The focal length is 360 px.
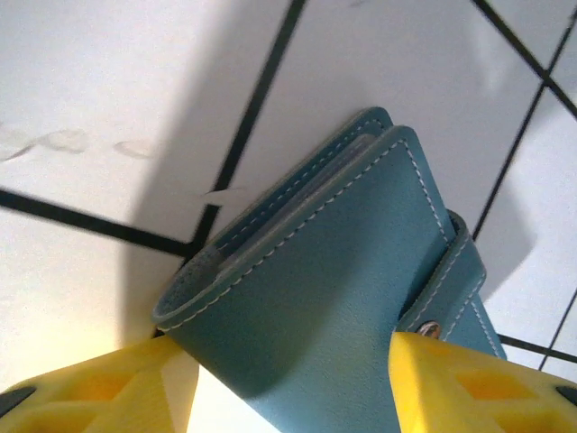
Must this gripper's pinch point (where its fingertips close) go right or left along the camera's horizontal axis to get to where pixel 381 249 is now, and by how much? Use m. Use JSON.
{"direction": "right", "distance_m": 0.023}

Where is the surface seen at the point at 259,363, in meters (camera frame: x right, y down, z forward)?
(-0.007, 0.035, 0.086)

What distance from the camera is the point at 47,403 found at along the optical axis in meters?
0.06

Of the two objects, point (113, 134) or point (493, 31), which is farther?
point (493, 31)

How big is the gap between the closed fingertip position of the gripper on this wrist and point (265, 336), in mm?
12

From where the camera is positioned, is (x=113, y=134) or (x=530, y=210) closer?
(x=113, y=134)

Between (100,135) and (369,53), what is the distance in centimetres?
7.0

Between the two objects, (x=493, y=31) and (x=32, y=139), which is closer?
(x=32, y=139)

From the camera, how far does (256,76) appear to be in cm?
8.4

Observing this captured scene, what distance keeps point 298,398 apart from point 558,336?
0.17 meters

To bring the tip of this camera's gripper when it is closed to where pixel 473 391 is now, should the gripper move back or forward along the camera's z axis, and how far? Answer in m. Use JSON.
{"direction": "back", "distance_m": 0.021}

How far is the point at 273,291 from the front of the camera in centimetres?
8.3

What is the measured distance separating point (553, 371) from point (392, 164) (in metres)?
0.19

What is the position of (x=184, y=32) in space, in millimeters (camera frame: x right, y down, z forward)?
(-22, -39, 75)

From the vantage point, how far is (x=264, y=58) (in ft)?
0.28

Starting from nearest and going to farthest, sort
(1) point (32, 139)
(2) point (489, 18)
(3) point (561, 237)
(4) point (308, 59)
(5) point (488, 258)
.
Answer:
(1) point (32, 139) → (4) point (308, 59) → (2) point (489, 18) → (5) point (488, 258) → (3) point (561, 237)

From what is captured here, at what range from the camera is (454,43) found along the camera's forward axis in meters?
0.11

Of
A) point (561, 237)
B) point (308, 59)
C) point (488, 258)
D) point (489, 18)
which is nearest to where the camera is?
point (308, 59)

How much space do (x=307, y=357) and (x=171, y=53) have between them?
7.9cm

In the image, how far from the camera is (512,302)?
0.16 m

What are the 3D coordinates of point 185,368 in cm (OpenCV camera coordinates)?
(-2.4, 3.6, 8.4)

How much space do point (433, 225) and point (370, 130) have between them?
0.03 meters

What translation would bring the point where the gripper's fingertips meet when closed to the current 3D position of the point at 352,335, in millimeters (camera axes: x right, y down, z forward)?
(16, -3, 2)

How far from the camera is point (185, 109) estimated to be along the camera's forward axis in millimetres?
79

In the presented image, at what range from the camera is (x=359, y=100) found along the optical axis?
9.8 cm

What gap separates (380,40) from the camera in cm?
9.6

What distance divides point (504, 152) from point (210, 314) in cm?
12.0
